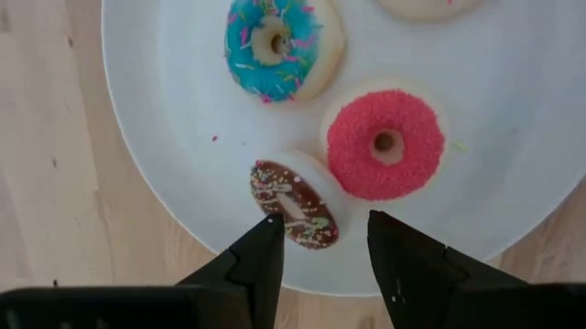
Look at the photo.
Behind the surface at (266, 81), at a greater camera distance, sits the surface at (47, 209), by 10 centimeters.
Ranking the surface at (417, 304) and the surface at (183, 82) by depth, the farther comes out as the surface at (183, 82).
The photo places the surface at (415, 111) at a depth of 10 centimeters.
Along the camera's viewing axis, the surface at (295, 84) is 11 centimeters out.
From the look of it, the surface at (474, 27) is 9 centimeters from the camera.
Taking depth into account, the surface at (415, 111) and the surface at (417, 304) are 6 centimeters apart.
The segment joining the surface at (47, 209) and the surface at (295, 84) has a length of 22 centimeters.
